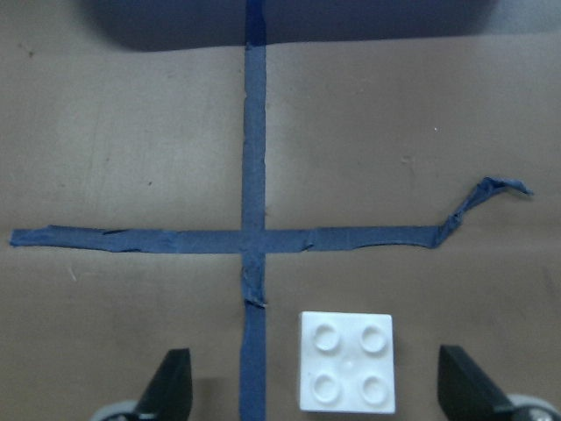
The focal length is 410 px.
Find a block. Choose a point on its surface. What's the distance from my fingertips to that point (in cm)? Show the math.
Where the fingertips would meet: at (312, 357), depth: about 16.0 cm
Block: at (345, 346), depth: about 14.3 cm
Ahead = object depth - fingertip depth = 14.3 - 16.0 = -1.7 cm
Right of the fingertips: about 1.0 cm
Down from the fingertips: about -1.0 cm
Distance = sqrt(ahead^2 + right^2 + down^2) = sqrt((-1.7)^2 + 1.0^2 + (-1.0)^2) = 2.2 cm
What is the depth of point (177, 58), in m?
0.198
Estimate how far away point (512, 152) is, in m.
0.183
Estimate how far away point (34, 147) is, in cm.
18.5
